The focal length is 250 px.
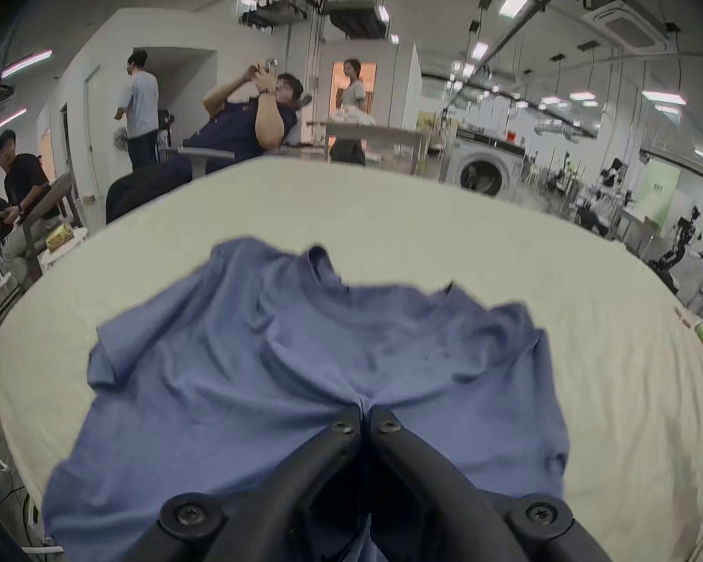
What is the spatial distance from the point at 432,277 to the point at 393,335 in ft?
0.514

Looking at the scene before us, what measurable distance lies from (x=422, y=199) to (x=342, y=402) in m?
0.647

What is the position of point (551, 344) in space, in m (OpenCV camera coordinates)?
(0.263, 0.079, 0.257)

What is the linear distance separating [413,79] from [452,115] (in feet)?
4.993

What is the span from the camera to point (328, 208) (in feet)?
1.761

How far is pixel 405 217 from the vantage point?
0.536m

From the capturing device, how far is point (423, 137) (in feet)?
5.678

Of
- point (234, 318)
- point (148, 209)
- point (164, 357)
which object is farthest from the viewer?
point (148, 209)

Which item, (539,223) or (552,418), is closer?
(552,418)

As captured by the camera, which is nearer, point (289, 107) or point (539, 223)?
point (539, 223)

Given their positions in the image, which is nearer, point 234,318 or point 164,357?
point 164,357

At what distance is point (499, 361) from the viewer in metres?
0.215

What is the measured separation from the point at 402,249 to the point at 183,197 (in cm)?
59.3

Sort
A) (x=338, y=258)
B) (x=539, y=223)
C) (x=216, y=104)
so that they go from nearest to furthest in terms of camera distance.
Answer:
(x=338, y=258) < (x=539, y=223) < (x=216, y=104)

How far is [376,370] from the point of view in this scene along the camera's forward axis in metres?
0.202

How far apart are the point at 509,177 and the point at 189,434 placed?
2253 mm

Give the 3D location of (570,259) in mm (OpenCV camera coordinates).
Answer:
(563, -66, 492)

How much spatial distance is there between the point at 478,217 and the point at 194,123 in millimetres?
6072

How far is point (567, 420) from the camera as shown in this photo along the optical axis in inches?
6.67

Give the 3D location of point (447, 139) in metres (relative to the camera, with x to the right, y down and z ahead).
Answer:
(0.715, -1.096, 1.662)

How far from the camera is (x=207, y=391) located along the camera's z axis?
0.142 metres

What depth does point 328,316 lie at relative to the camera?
0.247m

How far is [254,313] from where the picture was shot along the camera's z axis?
0.247m
